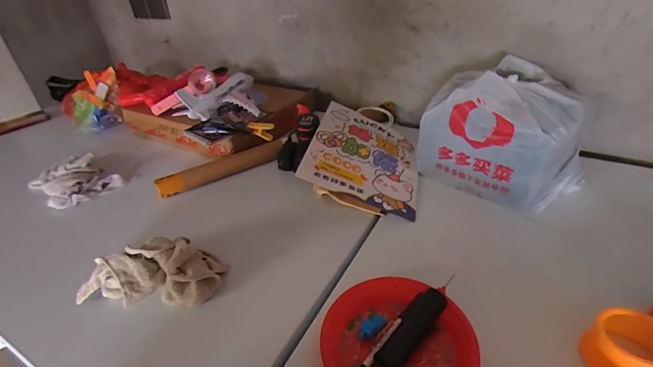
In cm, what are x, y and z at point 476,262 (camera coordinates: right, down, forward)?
(24.4, 12.8, 57.9)

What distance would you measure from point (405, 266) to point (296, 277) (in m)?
0.154

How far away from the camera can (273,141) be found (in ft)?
2.479

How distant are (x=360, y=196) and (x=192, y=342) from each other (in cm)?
31.9

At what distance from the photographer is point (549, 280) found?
0.548 meters

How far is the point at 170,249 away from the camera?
0.474 meters

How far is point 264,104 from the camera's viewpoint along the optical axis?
2.839 ft

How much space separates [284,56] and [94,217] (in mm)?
683

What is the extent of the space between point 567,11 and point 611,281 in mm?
466

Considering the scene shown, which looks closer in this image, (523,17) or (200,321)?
(200,321)

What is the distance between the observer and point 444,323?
40.4 cm

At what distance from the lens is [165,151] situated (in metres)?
0.832

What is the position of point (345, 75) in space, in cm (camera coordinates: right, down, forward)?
(5.2, -29.5, 96.8)

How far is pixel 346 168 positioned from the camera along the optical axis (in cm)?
62.3

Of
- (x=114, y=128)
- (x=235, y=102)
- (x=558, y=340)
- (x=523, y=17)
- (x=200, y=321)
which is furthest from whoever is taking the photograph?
(x=114, y=128)

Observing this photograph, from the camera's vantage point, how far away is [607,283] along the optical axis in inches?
20.40

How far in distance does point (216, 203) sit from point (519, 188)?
21.01 inches

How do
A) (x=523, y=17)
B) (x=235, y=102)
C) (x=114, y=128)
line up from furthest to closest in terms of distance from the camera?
(x=114, y=128) > (x=235, y=102) > (x=523, y=17)

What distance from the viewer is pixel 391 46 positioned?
82.5cm

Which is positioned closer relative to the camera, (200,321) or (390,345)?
(390,345)

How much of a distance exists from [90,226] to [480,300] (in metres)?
0.719

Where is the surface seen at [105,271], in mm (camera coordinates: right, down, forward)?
(-286, 114, 460)

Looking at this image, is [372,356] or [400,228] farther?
[400,228]
